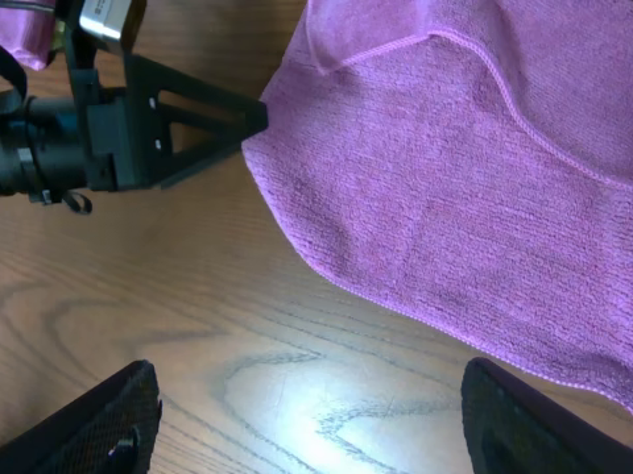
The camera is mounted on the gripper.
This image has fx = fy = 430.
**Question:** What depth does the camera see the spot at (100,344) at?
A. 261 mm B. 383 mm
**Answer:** B

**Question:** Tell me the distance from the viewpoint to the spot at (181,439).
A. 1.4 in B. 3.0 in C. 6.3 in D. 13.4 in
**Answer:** D

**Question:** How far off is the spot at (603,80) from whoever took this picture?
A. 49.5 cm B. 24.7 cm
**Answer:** B

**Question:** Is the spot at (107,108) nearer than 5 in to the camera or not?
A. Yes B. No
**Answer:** B

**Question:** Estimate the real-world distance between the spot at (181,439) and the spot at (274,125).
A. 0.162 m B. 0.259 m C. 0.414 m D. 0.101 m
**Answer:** B

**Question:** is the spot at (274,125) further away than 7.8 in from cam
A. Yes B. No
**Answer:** A

